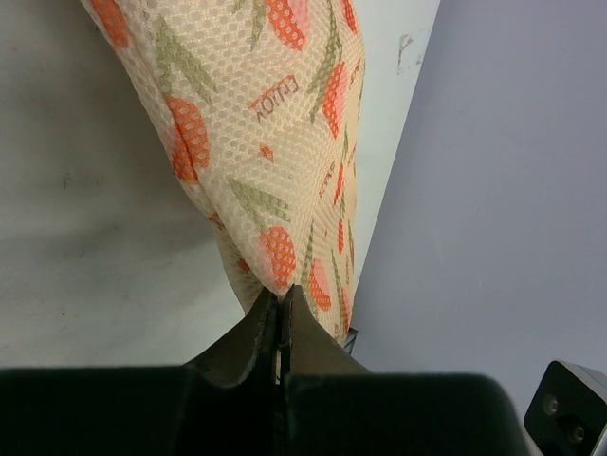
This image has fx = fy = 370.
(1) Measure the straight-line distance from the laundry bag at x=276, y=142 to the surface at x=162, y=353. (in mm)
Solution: 195 mm.
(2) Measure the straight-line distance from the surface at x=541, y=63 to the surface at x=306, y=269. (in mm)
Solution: 525 mm.
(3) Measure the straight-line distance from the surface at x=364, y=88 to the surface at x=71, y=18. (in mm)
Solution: 292 mm.
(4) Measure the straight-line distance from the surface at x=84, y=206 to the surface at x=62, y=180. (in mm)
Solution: 16 mm.
